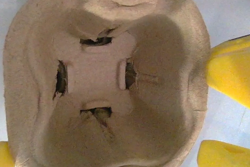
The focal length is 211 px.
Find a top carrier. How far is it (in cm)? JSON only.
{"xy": [97, 78], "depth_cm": 13.8}
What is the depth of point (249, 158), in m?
0.07
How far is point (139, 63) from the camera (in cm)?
13.9
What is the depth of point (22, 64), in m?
0.08
